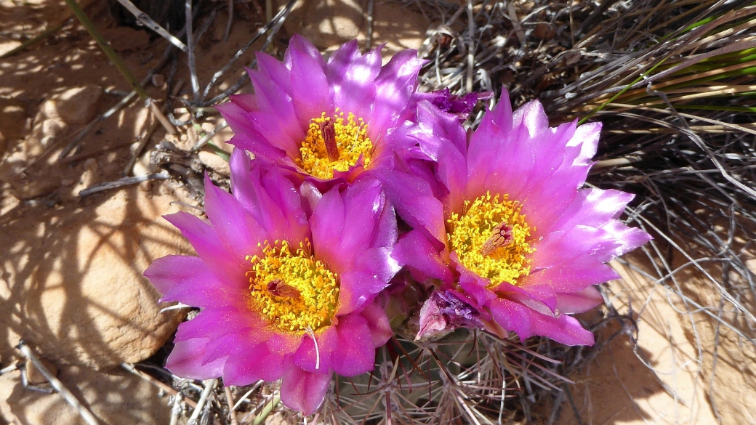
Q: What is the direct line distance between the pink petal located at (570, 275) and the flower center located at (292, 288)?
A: The distance from the pink petal located at (570, 275) to the flower center located at (292, 288) is 5.2cm.
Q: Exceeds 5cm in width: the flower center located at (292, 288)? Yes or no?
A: no
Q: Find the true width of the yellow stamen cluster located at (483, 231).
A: The breadth of the yellow stamen cluster located at (483, 231) is about 2.0cm.
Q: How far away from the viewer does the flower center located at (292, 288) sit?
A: The depth of the flower center located at (292, 288) is 12.4cm.
